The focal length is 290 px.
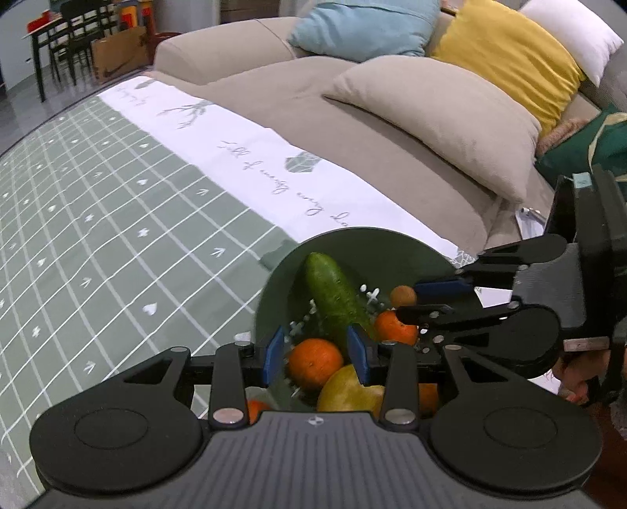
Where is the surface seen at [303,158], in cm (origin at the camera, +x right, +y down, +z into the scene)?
(-1.9, -16.0, 43.5)

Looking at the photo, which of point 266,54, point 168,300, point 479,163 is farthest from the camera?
point 266,54

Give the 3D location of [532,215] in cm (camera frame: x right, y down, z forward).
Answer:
(39.0, -8.3, 41.4)

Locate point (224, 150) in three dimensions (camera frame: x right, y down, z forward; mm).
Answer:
(-144, -175, 424)

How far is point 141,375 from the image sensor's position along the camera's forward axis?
0.246 feet

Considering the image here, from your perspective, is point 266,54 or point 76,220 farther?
point 266,54

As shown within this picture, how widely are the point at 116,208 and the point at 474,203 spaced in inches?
22.29

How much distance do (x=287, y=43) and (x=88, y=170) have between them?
0.736 m

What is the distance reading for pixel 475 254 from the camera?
40.1cm

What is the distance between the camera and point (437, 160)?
0.478 meters

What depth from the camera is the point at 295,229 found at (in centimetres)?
35.2

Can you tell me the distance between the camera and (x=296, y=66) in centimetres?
67.3

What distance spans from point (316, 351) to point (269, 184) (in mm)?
249

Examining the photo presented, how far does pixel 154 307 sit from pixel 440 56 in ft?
3.055

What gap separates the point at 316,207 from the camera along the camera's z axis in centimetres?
37.5

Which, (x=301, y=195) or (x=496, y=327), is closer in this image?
(x=496, y=327)

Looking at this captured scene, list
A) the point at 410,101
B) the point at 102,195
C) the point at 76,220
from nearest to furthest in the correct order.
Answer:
the point at 76,220 < the point at 102,195 < the point at 410,101

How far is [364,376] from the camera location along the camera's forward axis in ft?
0.330

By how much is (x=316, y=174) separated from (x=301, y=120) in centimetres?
16.0

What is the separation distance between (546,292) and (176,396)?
7.94 inches

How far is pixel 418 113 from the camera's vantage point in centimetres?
44.9

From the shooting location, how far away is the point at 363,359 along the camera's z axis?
105 millimetres

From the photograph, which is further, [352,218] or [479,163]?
[479,163]
